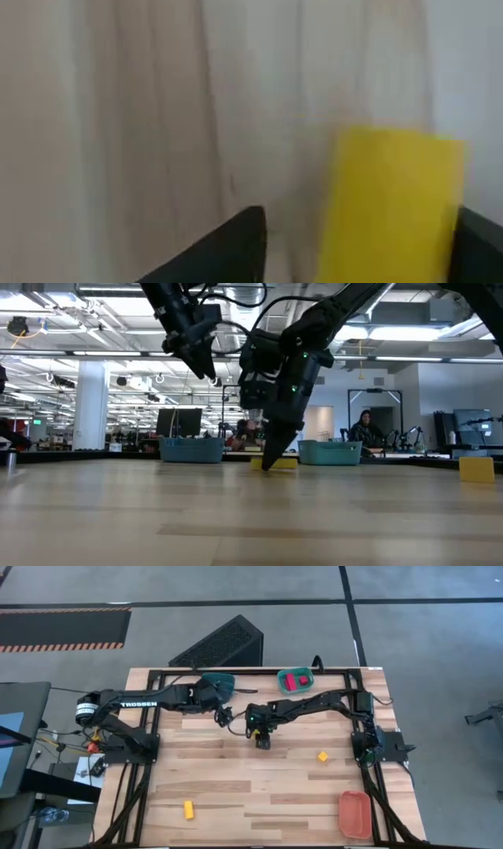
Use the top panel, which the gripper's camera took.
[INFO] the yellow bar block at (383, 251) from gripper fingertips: 0.5 inches
